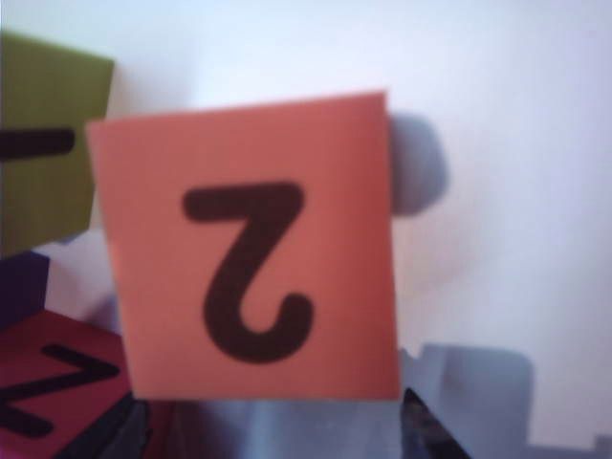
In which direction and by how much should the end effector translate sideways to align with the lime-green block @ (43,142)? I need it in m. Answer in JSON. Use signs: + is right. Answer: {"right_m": -0.055}
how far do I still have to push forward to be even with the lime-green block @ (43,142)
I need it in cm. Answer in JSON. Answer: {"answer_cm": 3.5}
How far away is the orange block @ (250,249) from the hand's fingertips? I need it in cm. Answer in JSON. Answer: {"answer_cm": 4.2}
